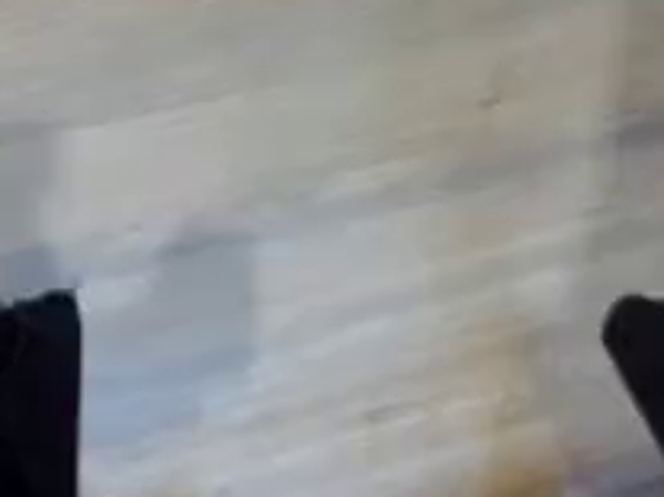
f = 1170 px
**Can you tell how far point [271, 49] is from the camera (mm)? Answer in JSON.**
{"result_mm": 532}

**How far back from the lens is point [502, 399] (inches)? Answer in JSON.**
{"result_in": 23.1}

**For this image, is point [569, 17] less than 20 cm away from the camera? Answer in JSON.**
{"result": false}

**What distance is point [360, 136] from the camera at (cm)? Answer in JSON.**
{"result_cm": 55.2}

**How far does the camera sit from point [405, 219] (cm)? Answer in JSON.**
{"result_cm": 56.3}

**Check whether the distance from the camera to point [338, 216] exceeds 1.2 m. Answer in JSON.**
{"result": false}

